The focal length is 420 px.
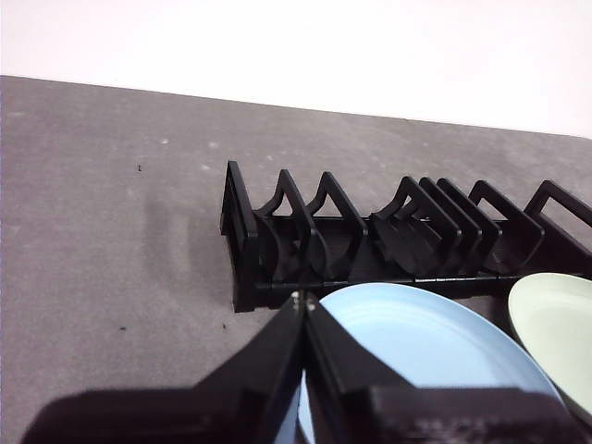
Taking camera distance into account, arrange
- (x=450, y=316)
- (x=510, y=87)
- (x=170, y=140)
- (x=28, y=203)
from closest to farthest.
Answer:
1. (x=450, y=316)
2. (x=28, y=203)
3. (x=170, y=140)
4. (x=510, y=87)

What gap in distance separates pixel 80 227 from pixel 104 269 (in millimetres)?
65

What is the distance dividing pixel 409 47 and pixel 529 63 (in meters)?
0.288

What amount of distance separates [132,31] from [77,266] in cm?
46.6

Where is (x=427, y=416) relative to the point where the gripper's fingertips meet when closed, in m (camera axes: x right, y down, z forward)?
(0.015, -0.005, -0.071)

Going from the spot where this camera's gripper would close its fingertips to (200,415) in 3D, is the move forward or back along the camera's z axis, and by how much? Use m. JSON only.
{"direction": "back", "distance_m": 0.070}

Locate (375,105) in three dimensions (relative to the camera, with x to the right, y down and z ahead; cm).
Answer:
(14.7, -23.9, 86.0)

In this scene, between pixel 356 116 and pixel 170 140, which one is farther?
pixel 356 116

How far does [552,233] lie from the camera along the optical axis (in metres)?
0.506

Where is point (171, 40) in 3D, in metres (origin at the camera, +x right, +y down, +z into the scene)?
(-0.213, -0.297, 0.686)

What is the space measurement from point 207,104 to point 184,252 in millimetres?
401

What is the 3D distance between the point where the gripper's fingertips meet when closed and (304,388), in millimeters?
165

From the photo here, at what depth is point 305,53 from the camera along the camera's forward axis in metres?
0.761

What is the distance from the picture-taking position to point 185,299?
1.135ft

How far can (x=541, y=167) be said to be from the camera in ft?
2.546

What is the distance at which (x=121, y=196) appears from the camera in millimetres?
445

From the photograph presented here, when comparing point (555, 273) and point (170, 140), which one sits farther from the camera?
point (170, 140)

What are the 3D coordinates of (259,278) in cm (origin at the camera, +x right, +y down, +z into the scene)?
(-3.7, 4.8, 35.7)

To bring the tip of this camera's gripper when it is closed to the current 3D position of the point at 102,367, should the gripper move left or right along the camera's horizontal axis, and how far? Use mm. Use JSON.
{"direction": "left", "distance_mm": 135}

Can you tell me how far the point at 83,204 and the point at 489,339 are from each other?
1.307 ft

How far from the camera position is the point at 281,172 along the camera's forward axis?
0.411 metres

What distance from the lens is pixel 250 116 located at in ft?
2.336

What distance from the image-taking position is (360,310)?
14.30 inches

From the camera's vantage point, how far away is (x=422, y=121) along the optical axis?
0.874m

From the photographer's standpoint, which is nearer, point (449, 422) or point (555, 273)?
point (449, 422)

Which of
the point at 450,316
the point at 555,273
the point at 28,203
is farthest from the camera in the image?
the point at 555,273

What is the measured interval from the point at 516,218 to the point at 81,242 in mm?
424
